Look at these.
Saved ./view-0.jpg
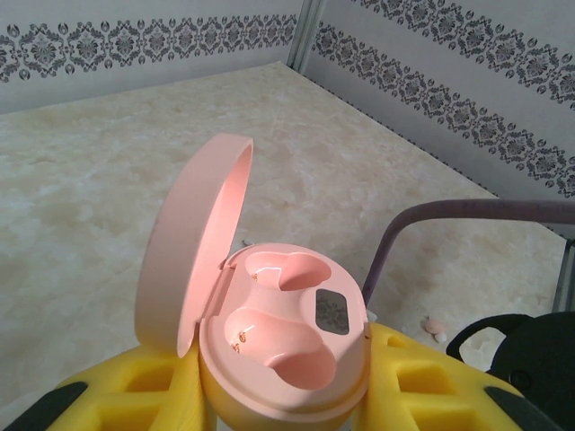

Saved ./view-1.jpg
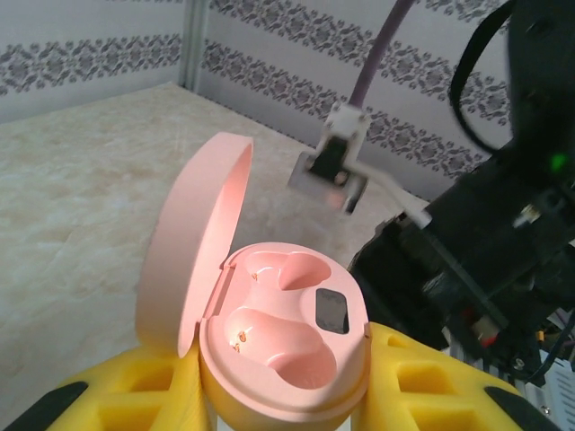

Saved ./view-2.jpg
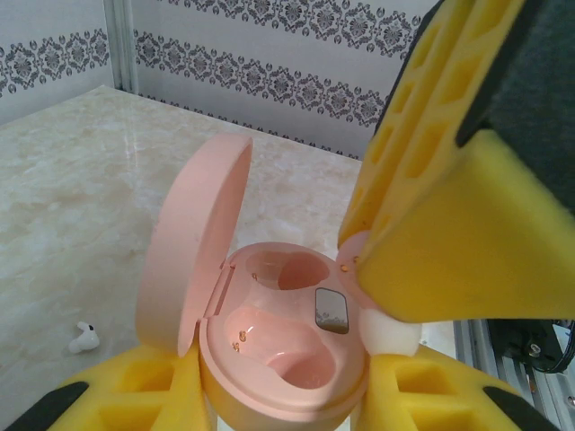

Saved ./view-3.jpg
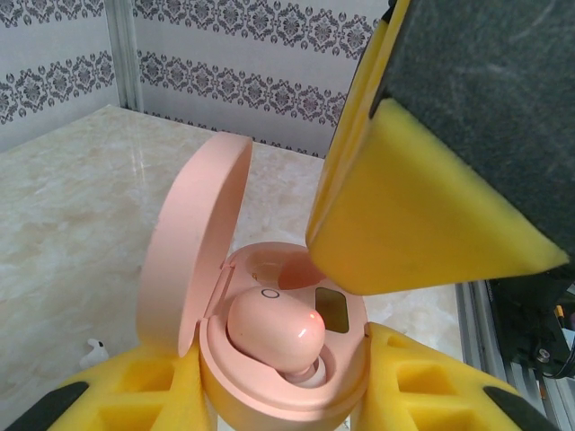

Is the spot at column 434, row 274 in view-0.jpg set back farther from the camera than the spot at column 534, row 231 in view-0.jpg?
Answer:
no
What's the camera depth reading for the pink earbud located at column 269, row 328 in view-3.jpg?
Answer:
70mm
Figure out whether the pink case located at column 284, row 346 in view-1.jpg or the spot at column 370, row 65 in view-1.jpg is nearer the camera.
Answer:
the pink case located at column 284, row 346 in view-1.jpg
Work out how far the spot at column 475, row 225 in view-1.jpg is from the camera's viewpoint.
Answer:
169mm
